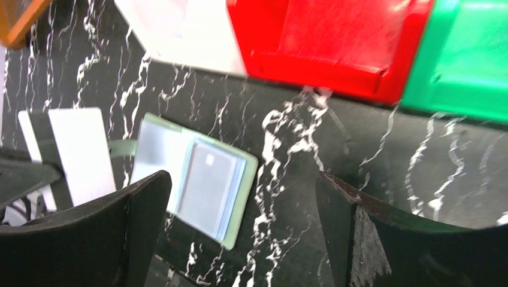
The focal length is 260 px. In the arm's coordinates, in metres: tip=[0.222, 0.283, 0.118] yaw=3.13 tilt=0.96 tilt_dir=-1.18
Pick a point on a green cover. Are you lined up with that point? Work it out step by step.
Green cover: pixel (457, 84)
Where the gripper would land, going straight down: (298, 162)
Gap right in the image ≈ 0.109 m
Gap up in the image ≈ 0.051 m
Image right, in the arm's axes = (cos(yaw), sin(yaw)) = (cos(3.13), sin(3.13)) = (-1.000, 0.012)
Image up, in the arm's axes = (-sin(yaw), cos(yaw)) = (-0.012, -1.000)
Move = gap right × image right + gap up × image up = 0.109 × (-1.000, 0.012) + 0.051 × (-0.012, -1.000) = (-0.110, -0.050) m
Goal = tip + move = (0.222, 0.283) + (-0.110, -0.050) = (0.112, 0.233) m
Length of the move = √((-0.110)² + (-0.050)²) = 0.121 m
Lined up (within 0.02 m)? 0.121 ≥ 0.02, so no
